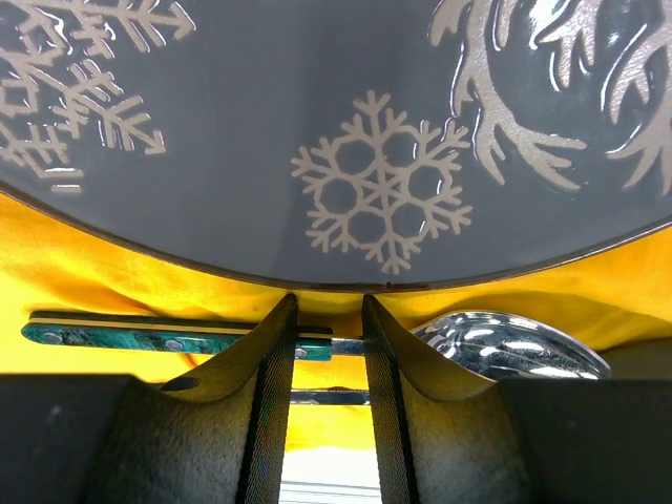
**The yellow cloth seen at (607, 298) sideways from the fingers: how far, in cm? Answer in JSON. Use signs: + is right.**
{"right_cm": 8.5}

